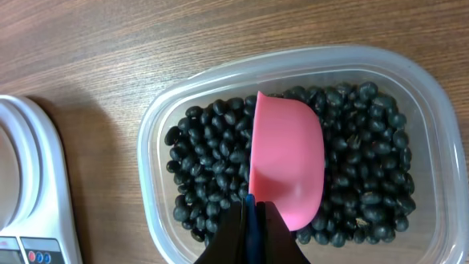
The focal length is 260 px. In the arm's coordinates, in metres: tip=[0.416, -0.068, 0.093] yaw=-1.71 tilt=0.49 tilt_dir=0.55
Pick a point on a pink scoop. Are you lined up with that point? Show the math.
Pink scoop: pixel (288, 164)
Spot straight below the gripper: (270, 193)
Gap right in the picture ~ 0.006 m
Gap up in the picture ~ 0.013 m
Picture right, in the arm's axes = (cos(yaw), sin(yaw)) = (cos(-1.71), sin(-1.71)) = (-0.139, -0.990)
Picture up, in the arm's axes = (-sin(yaw), cos(yaw)) = (0.990, -0.139)
Move = gap right * picture right + gap up * picture up = 0.006 * (-0.139, -0.990) + 0.013 * (0.990, -0.139) = (0.012, -0.008) m
New position = tip + move = (0.416, -0.068) + (0.012, -0.008) = (0.428, -0.076) m
Length of the move = sqrt(0.012**2 + (-0.008)**2) = 0.014 m
Lined up (within 0.02 m)? 0.014 < 0.02, so yes
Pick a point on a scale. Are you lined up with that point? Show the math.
Scale: pixel (32, 192)
Spot straight below the gripper: (270, 193)
Gap right in the picture ~ -0.263 m
Gap up in the picture ~ -0.050 m
Picture right, in the arm's axes = (cos(yaw), sin(yaw)) = (cos(-1.71), sin(-1.71)) = (-0.139, -0.990)
Picture up, in the arm's axes = (-sin(yaw), cos(yaw)) = (0.990, -0.139)
Move = gap right * picture right + gap up * picture up = -0.263 * (-0.139, -0.990) + (-0.050) * (0.990, -0.139) = (-0.013, 0.267) m
New position = tip + move = (0.416, -0.068) + (-0.013, 0.267) = (0.403, 0.199) m
Length of the move = sqrt((-0.013)**2 + 0.267**2) = 0.267 m
Lined up (within 0.02 m)? 0.267 >= 0.02, so no
